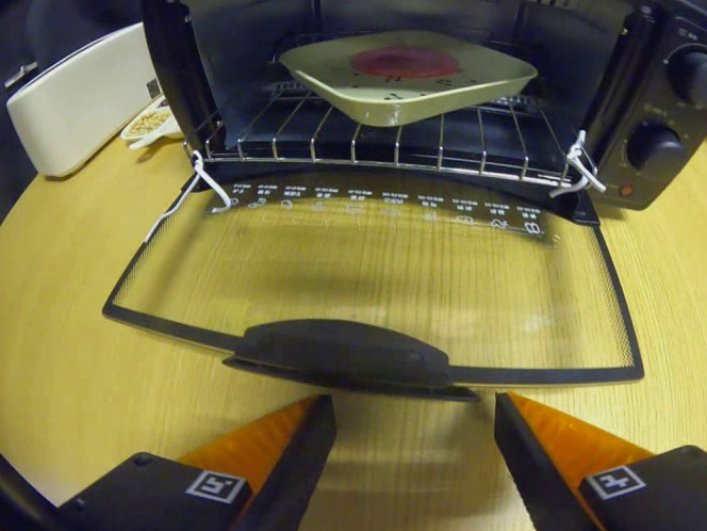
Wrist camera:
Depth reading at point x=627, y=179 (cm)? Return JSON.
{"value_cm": 17}

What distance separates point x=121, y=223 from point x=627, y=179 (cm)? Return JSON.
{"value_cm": 39}

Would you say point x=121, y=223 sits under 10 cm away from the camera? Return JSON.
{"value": false}

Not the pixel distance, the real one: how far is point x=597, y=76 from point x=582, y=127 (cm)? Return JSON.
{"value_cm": 4}

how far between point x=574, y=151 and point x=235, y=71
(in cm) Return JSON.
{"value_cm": 24}

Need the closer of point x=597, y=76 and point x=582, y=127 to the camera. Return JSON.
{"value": "point x=597, y=76"}

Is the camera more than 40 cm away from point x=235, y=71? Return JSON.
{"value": false}

